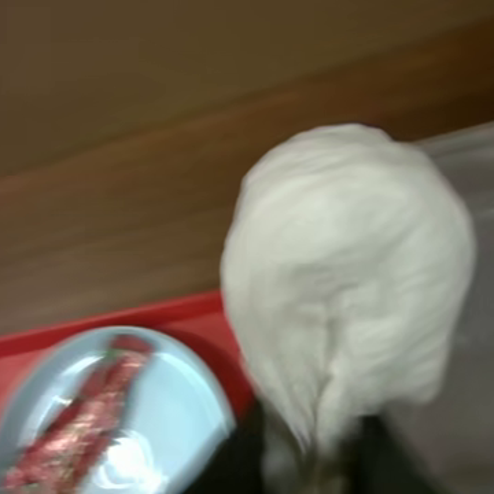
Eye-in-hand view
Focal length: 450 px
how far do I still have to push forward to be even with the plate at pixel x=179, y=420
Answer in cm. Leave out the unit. 15.1
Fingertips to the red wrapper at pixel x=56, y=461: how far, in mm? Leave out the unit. 292
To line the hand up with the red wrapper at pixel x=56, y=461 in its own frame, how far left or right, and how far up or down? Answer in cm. left 17.4; down 18.8
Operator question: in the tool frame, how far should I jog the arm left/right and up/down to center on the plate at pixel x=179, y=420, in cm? left 8.9; down 16.1
